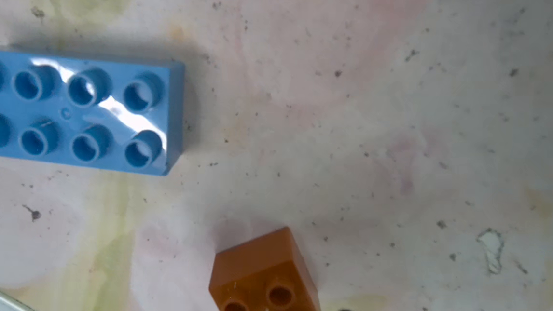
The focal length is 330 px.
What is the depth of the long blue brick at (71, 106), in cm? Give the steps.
Real size ≈ 3.1 cm
Edge pixels: (68, 165), (75, 58)
Size in the image = √((75 − 68)² + (165 − 58)²) = 107 px
Distance = focal length × real size ÷ size in the image = 330 × 3.1 ÷ 107 = 9.6 cm
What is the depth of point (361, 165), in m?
0.115
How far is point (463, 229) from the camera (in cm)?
11.9
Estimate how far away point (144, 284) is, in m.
0.139
